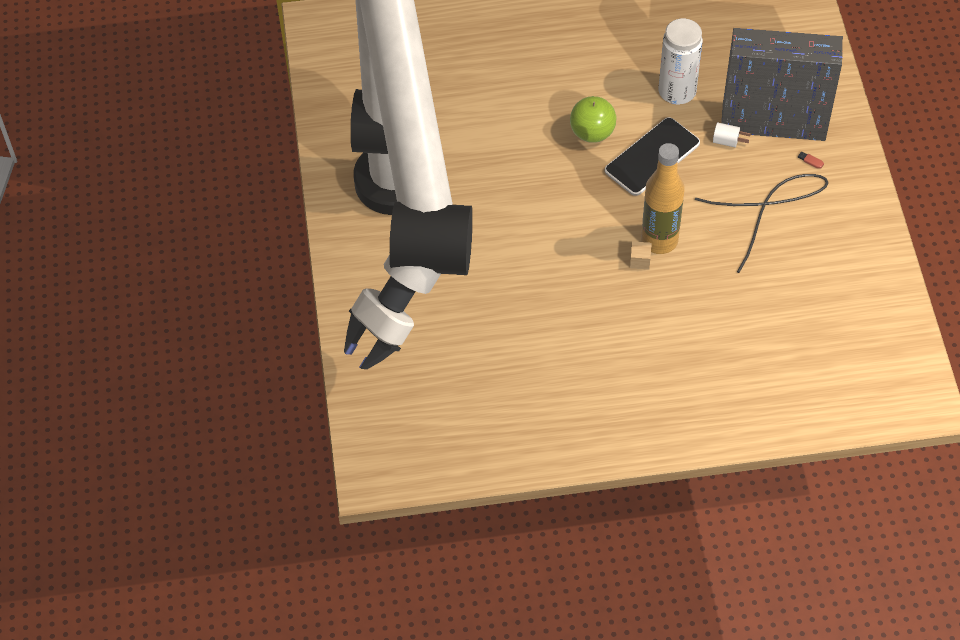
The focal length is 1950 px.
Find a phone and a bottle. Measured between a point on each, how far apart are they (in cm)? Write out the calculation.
Phone: at (646, 153), depth: about 320.3 cm
Bottle: at (663, 203), depth: about 298.9 cm
Offset in the image plane: about 9.5 cm
Depth offset = 320.3 - 298.9 = 21.4 cm
Total distance = sqrt(offset in the image plane^2 + depth offset^2) = sqrt(9.5^2 + 21.4^2) = 23.4 cm
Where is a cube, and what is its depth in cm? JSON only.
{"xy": [640, 255], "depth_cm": 306.8}
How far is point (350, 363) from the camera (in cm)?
300.8
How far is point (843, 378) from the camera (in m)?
2.98
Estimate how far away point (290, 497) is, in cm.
383.6
